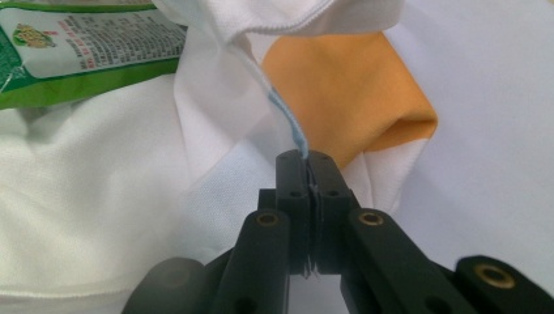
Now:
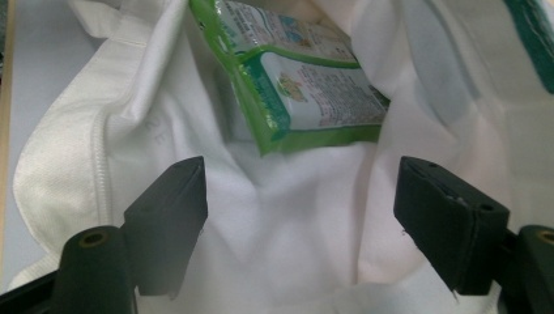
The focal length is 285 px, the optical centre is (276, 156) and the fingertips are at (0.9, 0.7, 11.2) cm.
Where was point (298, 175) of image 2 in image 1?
[85, 126]
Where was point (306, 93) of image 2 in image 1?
[59, 39]
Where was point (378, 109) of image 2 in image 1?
[179, 39]
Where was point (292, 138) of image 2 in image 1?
[47, 86]
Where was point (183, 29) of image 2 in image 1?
out of view
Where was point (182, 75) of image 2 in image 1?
out of view
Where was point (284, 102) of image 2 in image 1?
[19, 52]
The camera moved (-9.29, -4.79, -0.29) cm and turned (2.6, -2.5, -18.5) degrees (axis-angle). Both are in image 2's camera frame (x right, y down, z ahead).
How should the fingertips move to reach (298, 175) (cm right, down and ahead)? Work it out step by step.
In image 1: (85, 126)
Lens distortion: small
Without the rotation = (85, 126) rotated by (-2.6, 2.5, 18.5) degrees = (120, 84)
Parallax in x = 120 - 298 = -178 px
Pixels from centre = 120 - 276 = -156 px
Depth = (focal length * move right - pixels from centre * move ahead) / parallax = (285 * (-9.29) - (-156) * (-0.29)) / (-178) = (-2647.65 - 45.24) / (-178) = -2692.89 / (-178) = 15.1 cm
Right of the camera = (x - centre x) * depth / focal length = (298 - 276) * 15.1 / 285 = 1.2 cm
Down from the camera = (y - centre y) * depth / focal length = (175 - 156) * 15.1 / 285 = 1.0 cm
Offset = (right, down, depth) - fingertips = (1.2, 1.0, 15.1) - (0.9, 0.7, 11.2) = (0.3, 0.3, 3.9) cm
If I closed now, would that point be between the fingertips? no
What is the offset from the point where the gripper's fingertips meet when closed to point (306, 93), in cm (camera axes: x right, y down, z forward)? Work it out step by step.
In image 1: (59, 39)
Lens distortion: small
Without the rotation = (59, 39) rotated by (-2.6, 2.5, 18.5) degrees = (126, -1)
Parallax in x = 126 - 306 = -180 px
Pixels from centre = 126 - 276 = -150 px
Depth = (focal length * move right - pixels from centre * move ahead) / parallax = (285 * (-9.29) - (-150) * (-0.29)) / (-180) = (-2647.65 - 43.5) / (-180) = -2691.15 / (-180) = 15.0 cm
Right of the camera = (x - centre x) * depth / focal length = (306 - 276) * 15.0 / 285 = 1.6 cm
Down from the camera = (y - centre y) * depth / focal length = (93 - 156) * 15.0 / 285 = -3.3 cm
Offset = (right, down, depth) - fingertips = (1.6, -3.3, 15.0) - (0.9, 0.7, 11.2) = (0.7, -4.0, 3.8) cm
If I closed now, would that point be between the fingertips? no
